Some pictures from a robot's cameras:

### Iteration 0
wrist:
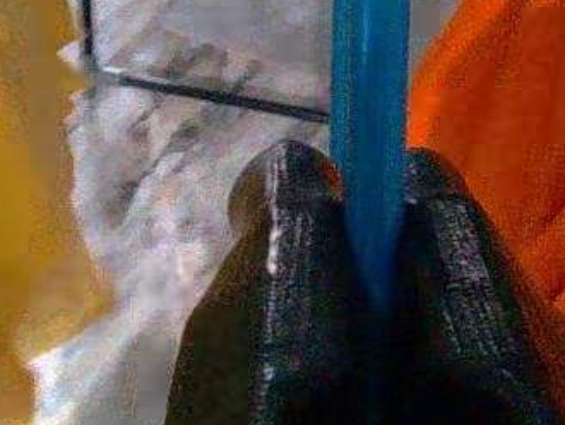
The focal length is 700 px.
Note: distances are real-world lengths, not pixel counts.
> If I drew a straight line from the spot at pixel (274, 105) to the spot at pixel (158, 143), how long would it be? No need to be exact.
approximately 17 centimeters

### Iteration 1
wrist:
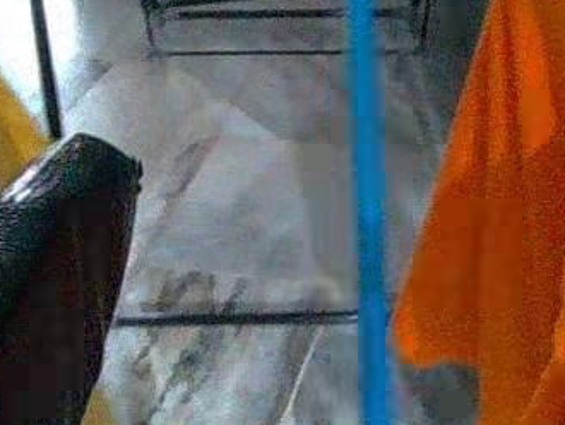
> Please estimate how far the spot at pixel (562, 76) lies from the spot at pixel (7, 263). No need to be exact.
approximately 35 centimeters
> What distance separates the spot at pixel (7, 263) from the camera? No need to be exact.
approximately 7 centimeters
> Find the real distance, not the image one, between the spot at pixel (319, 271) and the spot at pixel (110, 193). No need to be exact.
approximately 96 centimeters
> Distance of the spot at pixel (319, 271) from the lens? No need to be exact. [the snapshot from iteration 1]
approximately 105 centimeters
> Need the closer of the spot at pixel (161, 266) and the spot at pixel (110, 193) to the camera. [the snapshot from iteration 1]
the spot at pixel (110, 193)
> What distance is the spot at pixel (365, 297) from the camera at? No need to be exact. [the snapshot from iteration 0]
approximately 7 centimeters
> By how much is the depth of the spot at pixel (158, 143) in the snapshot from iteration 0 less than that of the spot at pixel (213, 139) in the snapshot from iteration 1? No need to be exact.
32 centimeters
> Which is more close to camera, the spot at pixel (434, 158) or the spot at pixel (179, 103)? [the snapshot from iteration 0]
the spot at pixel (434, 158)
